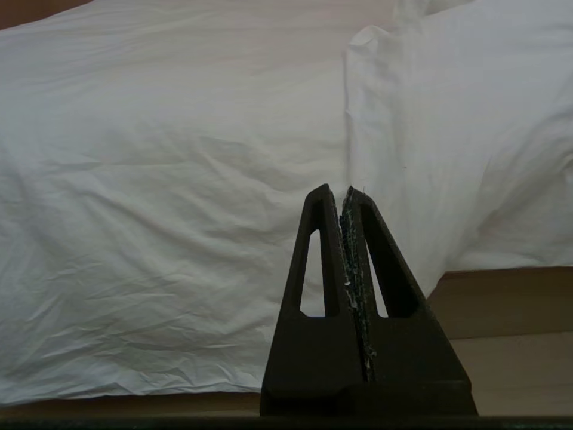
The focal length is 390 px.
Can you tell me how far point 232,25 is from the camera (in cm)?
91.5

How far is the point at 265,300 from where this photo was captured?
0.578 m

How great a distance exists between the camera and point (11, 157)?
0.528m

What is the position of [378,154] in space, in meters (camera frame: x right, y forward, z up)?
(0.118, 0.493, 0.078)

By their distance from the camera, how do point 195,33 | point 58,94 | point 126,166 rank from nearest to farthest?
1. point 126,166
2. point 58,94
3. point 195,33

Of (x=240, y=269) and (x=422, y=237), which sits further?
(x=240, y=269)

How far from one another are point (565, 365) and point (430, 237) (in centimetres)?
63.4

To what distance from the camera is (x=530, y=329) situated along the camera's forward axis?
0.872 m

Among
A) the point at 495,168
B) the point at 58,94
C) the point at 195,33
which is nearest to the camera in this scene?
the point at 495,168

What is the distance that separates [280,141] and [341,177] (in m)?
0.095

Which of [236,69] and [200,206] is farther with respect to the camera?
[236,69]

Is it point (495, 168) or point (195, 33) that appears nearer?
point (495, 168)

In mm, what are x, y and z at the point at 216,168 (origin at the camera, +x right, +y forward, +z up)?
(-94, 527, 62)

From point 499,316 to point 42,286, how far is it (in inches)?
34.49

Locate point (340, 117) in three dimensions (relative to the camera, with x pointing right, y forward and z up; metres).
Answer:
(0.074, 0.525, 0.133)

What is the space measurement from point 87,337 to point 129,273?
0.131 metres

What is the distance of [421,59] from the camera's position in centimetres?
52.5

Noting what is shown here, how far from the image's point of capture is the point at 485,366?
81.9 cm

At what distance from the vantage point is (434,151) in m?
0.470

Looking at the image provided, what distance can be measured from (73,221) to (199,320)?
0.218 metres

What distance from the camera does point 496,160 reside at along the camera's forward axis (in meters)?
0.459

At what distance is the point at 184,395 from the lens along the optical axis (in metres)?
0.724

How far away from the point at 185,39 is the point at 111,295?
1.751 feet
